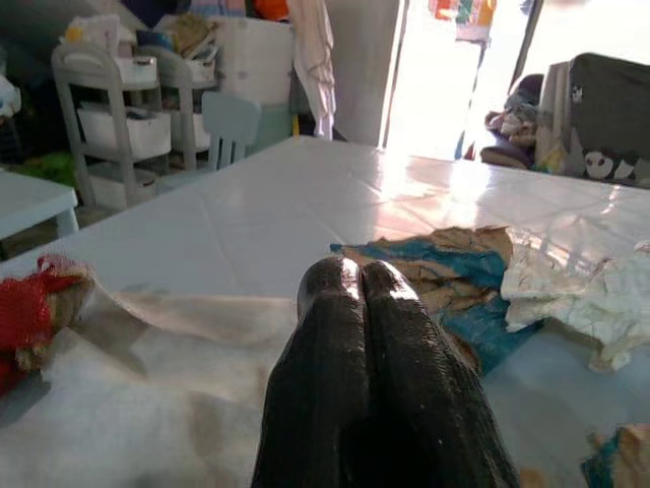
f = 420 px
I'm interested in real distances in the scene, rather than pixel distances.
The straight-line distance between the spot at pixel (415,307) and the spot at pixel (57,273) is 0.21 m.
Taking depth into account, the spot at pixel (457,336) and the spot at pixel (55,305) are 0.22 m apart.
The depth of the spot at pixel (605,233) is 0.48 m.
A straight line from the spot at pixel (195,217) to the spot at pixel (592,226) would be 0.47 m long.
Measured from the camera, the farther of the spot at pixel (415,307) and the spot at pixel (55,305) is the spot at pixel (55,305).
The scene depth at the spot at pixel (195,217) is 0.41 m.
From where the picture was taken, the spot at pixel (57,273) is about 0.21 m away.
